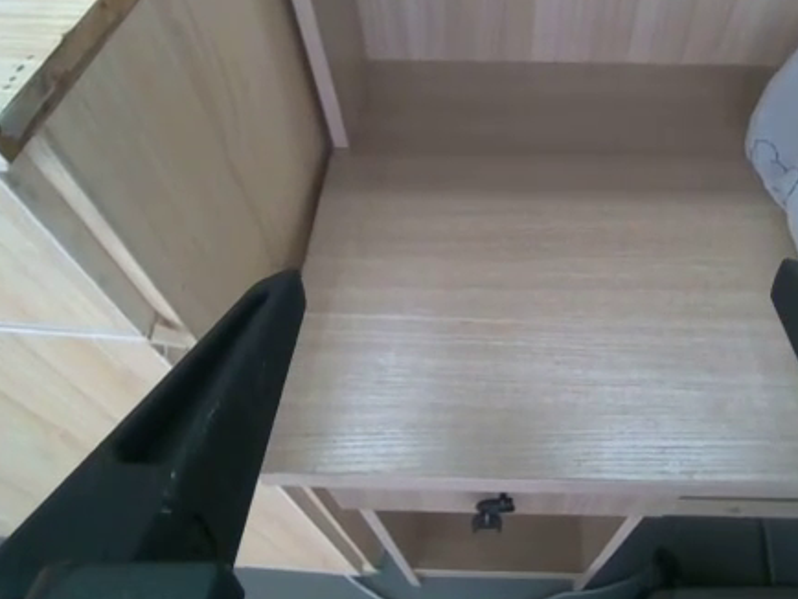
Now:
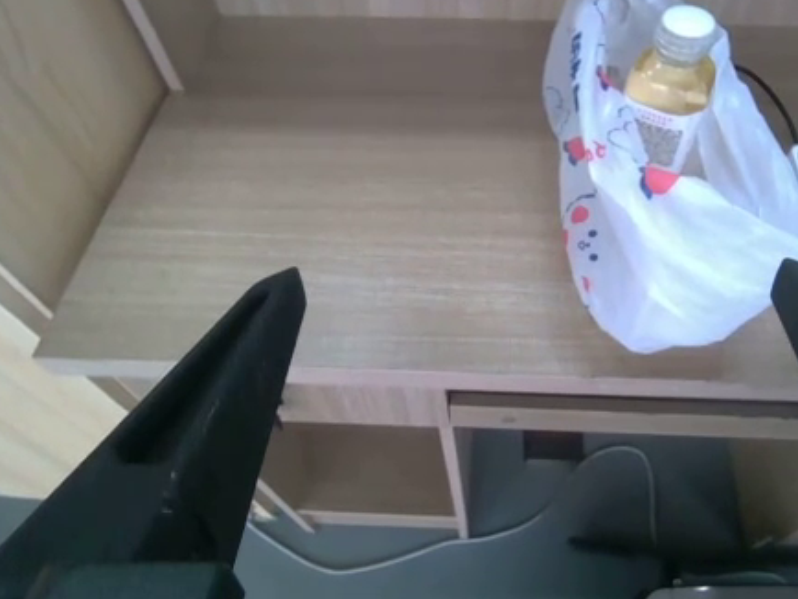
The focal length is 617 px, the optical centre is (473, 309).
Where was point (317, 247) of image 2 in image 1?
[543, 334]
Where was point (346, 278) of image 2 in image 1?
[585, 371]
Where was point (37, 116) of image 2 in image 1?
[245, 197]
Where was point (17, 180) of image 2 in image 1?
[229, 272]
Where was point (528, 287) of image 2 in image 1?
[787, 379]
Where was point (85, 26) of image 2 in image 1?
[279, 90]
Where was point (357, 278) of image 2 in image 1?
[597, 371]
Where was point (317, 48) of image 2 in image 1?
[481, 97]
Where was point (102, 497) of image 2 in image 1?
on the gripper
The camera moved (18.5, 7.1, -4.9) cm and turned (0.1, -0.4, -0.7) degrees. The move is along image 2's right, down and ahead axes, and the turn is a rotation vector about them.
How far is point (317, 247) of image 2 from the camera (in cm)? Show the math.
Match in image 1: (543, 334)
Lens distortion: small
Without the rotation = (543, 334) rotated by (-0.1, 0.4, 0.7) degrees = (547, 336)
Disparity in x = 547 - 317 = 230 px
Pixels from centre = 547 - 473 = 74 px
Depth = (focal length * move right - pixels from centre * move ahead) / disparity = (617 * 18.5 - 74 * (-4.9)) / 230 = (11414.5 - (-362.6)) / 230 = 11777.1 / 230 = 51.2 cm
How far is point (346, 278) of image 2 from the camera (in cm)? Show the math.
Match in image 1: (585, 371)
Lens distortion: small
Without the rotation = (585, 371) rotated by (-0.1, 0.4, 0.7) degrees = (589, 374)
Disparity in x = 589 - 346 = 243 px
Pixels from centre = 589 - 473 = 116 px
Depth = (focal length * move right - pixels from centre * move ahead) / disparity = (617 * 18.5 - 116 * (-4.9)) / 243 = (11414.5 - (-568.4)) / 243 = 11982.9 / 243 = 49.3 cm
